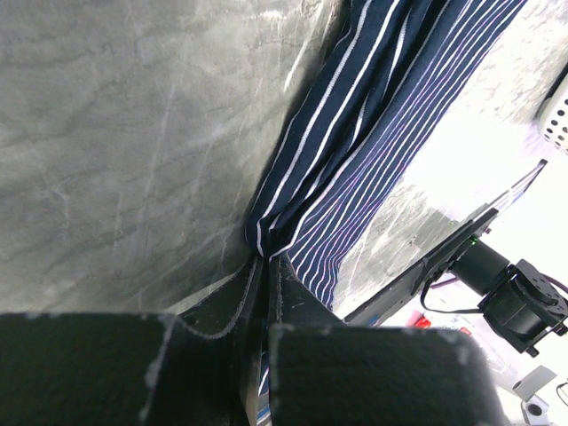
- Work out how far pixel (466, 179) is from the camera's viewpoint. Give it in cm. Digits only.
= 31.6
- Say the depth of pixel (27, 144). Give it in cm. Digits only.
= 6.7
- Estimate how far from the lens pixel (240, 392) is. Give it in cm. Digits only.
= 6.4
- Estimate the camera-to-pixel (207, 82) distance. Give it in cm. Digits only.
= 8.4
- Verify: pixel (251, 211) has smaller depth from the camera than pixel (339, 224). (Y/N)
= Y
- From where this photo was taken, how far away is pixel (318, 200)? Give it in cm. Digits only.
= 12.8
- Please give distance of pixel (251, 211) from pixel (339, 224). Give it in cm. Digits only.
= 5.1
